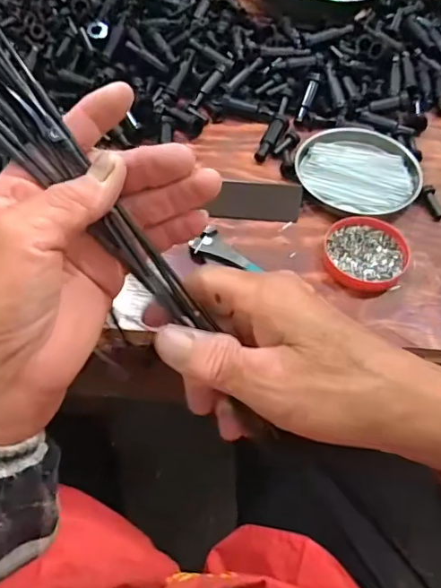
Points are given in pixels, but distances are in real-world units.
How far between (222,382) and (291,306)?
44 millimetres

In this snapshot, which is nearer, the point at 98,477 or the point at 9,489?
the point at 9,489

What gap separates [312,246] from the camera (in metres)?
0.521

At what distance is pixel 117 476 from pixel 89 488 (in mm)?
47

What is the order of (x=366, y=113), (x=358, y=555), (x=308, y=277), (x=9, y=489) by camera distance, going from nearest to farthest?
1. (x=9, y=489)
2. (x=308, y=277)
3. (x=358, y=555)
4. (x=366, y=113)

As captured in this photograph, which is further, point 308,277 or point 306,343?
point 308,277

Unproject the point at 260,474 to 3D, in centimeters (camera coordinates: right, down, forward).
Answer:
(4.5, 20.5, 58.8)

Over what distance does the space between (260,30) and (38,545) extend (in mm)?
668

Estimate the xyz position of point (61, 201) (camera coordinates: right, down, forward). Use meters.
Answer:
(-0.066, -0.038, 0.206)

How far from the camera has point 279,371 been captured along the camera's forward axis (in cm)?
20.5

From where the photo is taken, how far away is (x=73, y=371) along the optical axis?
0.226 meters

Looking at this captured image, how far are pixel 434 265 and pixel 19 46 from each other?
54.6 centimetres

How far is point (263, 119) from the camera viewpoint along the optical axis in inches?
24.65

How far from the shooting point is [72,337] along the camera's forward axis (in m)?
0.224

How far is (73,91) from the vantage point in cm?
59.0

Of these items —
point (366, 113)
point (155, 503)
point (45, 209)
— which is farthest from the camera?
point (155, 503)

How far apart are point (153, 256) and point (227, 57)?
0.500 metres

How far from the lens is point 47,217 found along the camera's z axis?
0.200 m

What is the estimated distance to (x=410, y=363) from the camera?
213 mm

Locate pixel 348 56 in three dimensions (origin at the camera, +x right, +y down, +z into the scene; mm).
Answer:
(169, -313, 663)

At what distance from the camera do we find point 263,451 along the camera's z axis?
590 millimetres

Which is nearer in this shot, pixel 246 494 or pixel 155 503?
pixel 246 494

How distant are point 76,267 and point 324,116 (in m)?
0.476
